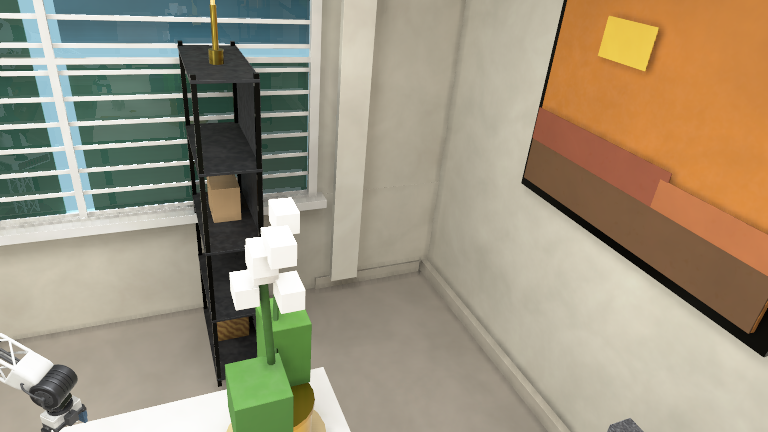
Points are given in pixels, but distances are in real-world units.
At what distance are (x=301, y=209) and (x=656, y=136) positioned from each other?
217.8cm

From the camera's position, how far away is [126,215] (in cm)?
316.5

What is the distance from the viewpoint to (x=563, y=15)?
2.58 m

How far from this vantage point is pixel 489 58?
3.26 meters

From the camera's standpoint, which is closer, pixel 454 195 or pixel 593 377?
pixel 593 377

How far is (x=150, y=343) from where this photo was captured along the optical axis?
11.163ft

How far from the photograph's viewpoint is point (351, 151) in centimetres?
344.9

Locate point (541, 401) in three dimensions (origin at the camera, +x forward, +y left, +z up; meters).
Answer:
(3.127, -0.929, -1.095)

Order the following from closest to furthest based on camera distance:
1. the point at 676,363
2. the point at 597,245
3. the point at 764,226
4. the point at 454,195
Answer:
the point at 764,226 → the point at 676,363 → the point at 597,245 → the point at 454,195

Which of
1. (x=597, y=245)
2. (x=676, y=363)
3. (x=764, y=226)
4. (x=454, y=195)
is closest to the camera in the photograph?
(x=764, y=226)

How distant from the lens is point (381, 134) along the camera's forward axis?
3.65 m

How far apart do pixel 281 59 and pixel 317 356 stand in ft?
6.10

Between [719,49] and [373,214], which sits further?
[373,214]

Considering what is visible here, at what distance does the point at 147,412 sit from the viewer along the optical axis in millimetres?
2051

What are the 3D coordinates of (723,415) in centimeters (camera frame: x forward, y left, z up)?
(210.4, -134.8, -79.2)

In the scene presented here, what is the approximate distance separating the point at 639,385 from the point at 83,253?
317.3cm

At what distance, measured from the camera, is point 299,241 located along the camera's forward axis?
380.6 centimetres

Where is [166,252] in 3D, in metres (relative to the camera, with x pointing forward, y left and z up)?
(3.445, 1.414, -0.237)

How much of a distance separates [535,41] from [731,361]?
178.7 centimetres

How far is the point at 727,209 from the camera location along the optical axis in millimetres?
1908

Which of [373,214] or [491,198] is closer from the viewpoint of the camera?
[491,198]

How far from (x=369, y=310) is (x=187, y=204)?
4.830ft

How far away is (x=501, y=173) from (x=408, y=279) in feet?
4.45
